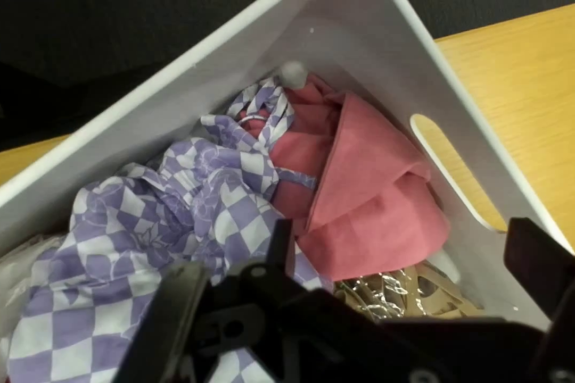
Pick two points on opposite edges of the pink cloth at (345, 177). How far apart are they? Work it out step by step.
Physical size ~ 16.2 cm
Edges: (289, 89), (403, 266)
Apparent size = sqrt((403 - 289)**2 + (266 - 89)**2) = 211 px
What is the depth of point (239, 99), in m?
0.298
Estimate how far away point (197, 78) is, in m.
0.191
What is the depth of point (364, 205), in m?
0.252
